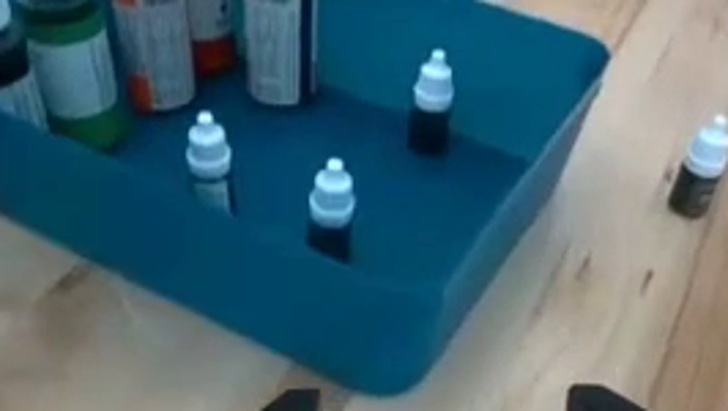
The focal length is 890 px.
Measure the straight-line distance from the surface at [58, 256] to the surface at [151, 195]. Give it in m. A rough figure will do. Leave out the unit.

0.08

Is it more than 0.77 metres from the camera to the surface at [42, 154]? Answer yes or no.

No

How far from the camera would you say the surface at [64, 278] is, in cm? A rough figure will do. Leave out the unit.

37

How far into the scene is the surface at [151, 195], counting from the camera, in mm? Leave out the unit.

315

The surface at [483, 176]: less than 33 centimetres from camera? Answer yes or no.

No

